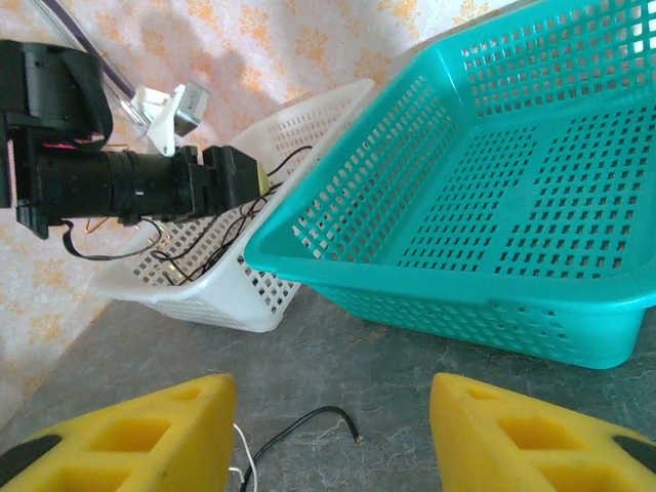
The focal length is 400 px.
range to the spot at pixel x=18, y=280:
0.646 m
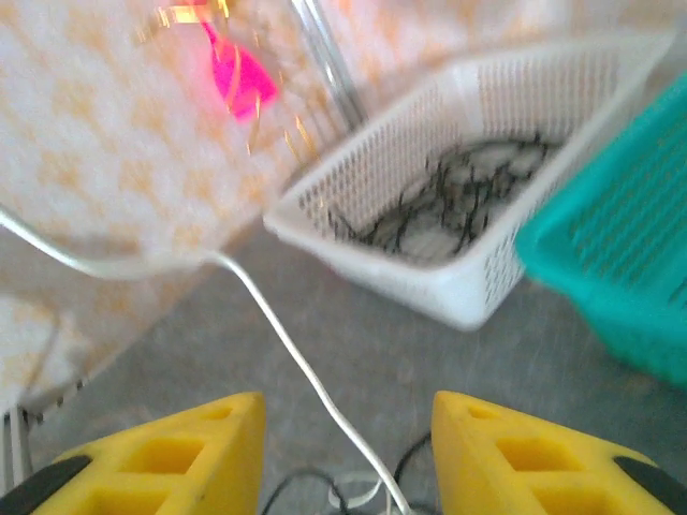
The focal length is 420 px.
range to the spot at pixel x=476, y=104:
0.546 m
